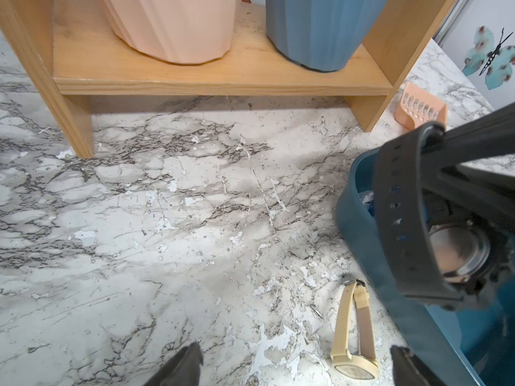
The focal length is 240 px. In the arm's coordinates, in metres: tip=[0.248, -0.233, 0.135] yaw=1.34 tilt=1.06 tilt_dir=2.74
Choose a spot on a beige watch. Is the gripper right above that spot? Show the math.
Beige watch: pixel (359, 367)
Spot straight below the gripper: (250, 372)
Gap right in the picture: about 0.079 m
Gap up in the picture: about 0.002 m
Picture right, in the arm's axes = (cos(yaw), sin(yaw)) = (cos(1.34), sin(1.34)) = (0.229, 0.973)
Picture up, in the arm's axes = (-sin(yaw), cos(yaw)) = (-0.973, 0.229)
Move = gap right * picture right + gap up * picture up = 0.079 * (0.229, 0.973) + 0.002 * (-0.973, 0.229) = (0.016, 0.077) m
Goal = tip + move = (0.248, -0.233) + (0.016, 0.077) = (0.264, -0.156) m
Length of the move = sqrt(0.016^2 + 0.077^2) = 0.079 m
Lined up (within 0.02 m)? 0.079 >= 0.02, so no
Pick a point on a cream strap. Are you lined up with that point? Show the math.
Cream strap: pixel (354, 290)
Spot straight below the gripper: (250, 372)
Gap right in the picture: about 0.096 m
Gap up in the picture: about 0.067 m
Picture right, in the arm's axes = (cos(yaw), sin(yaw)) = (cos(1.34), sin(1.34)) = (0.229, 0.973)
Picture up, in the arm's axes = (-sin(yaw), cos(yaw)) = (-0.973, 0.229)
Move = gap right * picture right + gap up * picture up = 0.096 * (0.229, 0.973) + 0.067 * (-0.973, 0.229) = (-0.043, 0.109) m
Goal = tip + move = (0.248, -0.233) + (-0.043, 0.109) = (0.205, -0.124) m
Length of the move = sqrt((-0.043)^2 + 0.109^2) = 0.117 m
Lined up (within 0.02 m)? 0.117 >= 0.02, so no
